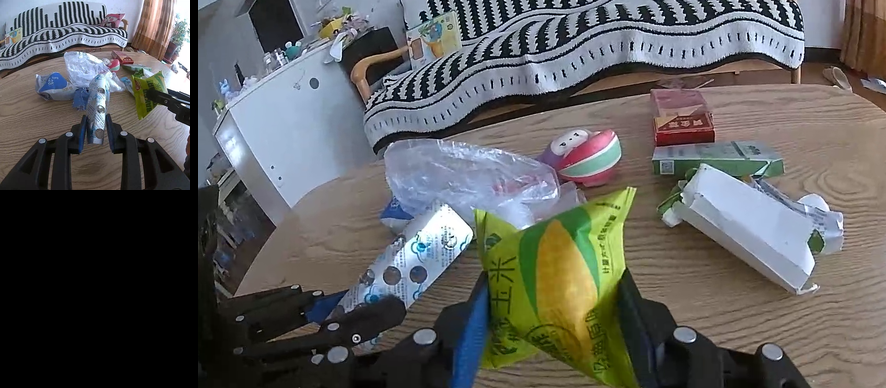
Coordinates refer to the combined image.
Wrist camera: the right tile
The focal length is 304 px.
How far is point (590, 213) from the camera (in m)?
0.108
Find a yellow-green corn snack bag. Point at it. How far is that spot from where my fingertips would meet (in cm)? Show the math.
Where the fingertips would meet: pixel (558, 289), depth ≈ 12.9 cm
Yellow-green corn snack bag: pixel (559, 276), depth ≈ 9.6 cm
Ahead = object depth - fingertip depth = 9.6 - 12.9 = -3.3 cm
Right of the fingertips ≈ 0.0 cm
Down from the fingertips ≈ -1.4 cm
Distance = √(ahead² + right² + down²) = √((-3.3)² + 0.0² + (-1.4)²) = 3.6 cm
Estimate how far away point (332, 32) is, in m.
1.141
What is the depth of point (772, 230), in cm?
13.4
